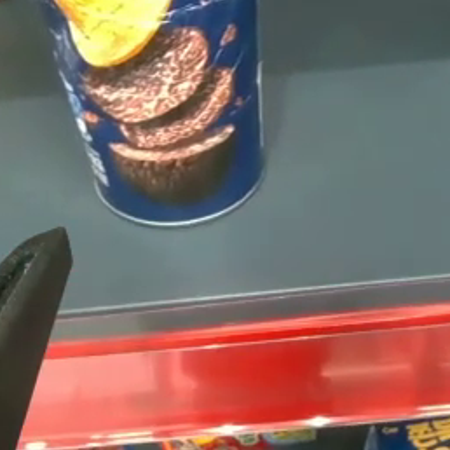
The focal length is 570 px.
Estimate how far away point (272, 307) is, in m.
0.19
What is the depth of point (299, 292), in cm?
18.8
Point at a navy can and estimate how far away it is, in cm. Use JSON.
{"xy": [150, 23], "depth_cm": 15.3}
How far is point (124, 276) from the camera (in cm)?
19.8
